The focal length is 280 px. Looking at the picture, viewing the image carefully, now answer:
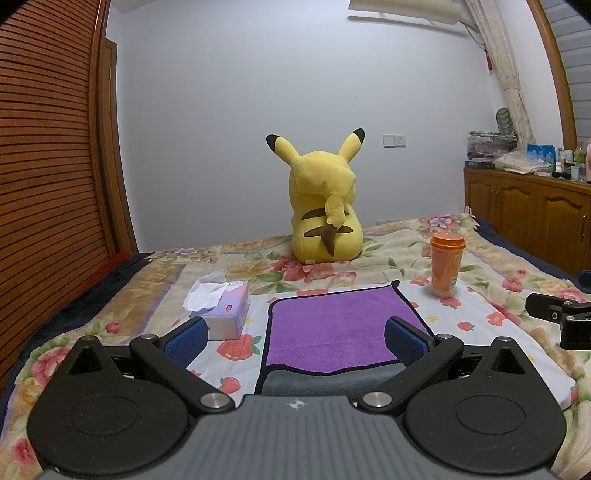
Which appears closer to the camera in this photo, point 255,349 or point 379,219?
point 255,349

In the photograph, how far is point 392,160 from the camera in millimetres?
1753

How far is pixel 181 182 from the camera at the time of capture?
68.25 inches

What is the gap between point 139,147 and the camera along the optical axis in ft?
5.33

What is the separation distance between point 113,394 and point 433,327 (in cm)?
50.6

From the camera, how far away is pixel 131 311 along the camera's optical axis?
0.59m

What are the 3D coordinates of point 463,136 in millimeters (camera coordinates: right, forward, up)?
(1246, 1678, 906)

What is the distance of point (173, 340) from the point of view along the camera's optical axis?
0.346ft

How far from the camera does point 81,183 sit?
26.48 inches

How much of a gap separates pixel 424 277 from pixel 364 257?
0.23m

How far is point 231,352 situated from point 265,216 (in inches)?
57.59

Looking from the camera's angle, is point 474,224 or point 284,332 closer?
point 284,332

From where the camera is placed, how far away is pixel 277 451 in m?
0.04

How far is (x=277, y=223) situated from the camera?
1.86 m

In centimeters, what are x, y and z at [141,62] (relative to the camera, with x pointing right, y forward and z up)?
(-117.3, 140.6, 143.6)

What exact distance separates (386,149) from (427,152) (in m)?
0.33

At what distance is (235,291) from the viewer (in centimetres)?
54.8

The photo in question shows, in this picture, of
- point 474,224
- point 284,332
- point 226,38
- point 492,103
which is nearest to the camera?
point 284,332

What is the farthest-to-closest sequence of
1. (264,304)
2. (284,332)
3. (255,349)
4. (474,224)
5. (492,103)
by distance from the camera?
1. (492,103)
2. (474,224)
3. (264,304)
4. (284,332)
5. (255,349)

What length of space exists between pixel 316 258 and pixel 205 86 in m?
1.51

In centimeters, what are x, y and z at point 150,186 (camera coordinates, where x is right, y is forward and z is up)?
(-106.6, 172.5, 49.6)

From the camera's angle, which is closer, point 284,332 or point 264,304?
point 284,332

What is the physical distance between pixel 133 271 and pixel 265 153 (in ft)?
3.93
